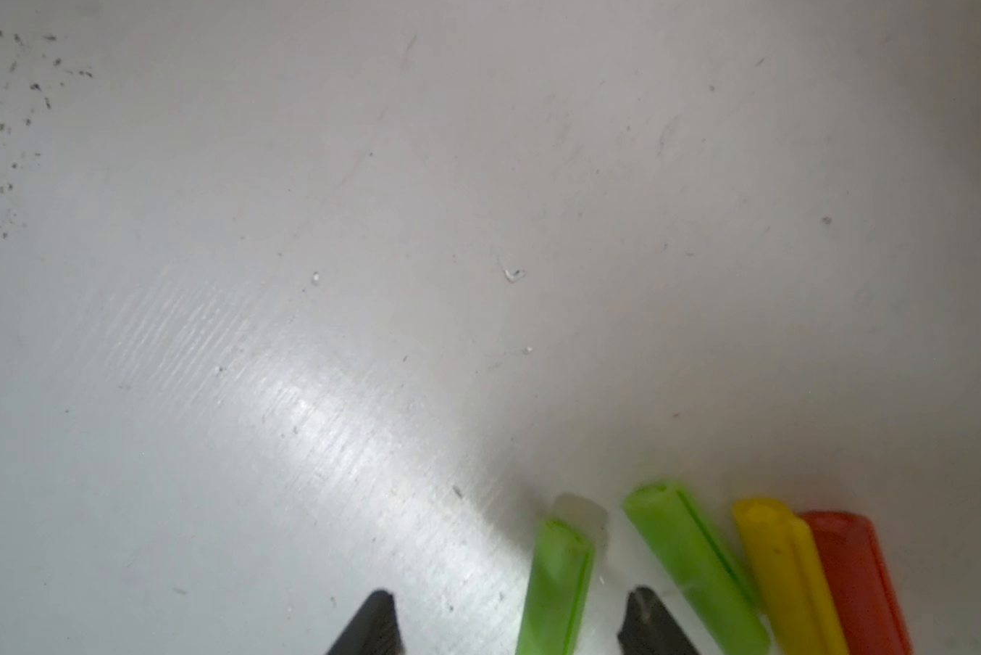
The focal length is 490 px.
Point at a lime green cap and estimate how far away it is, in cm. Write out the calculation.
Position in the image: (553, 614)
Opposite edges: (523, 610), (581, 621)
Span in the image = √((581 - 523)² + (621 - 610)²) = 59 px
Real span ≈ 1.4 cm
Depth = focal length · real span / span in the image = 490 · 1.4 / 59 = 11.6 cm
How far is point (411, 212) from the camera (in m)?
0.124
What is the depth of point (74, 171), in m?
0.140
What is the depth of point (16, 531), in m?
0.153
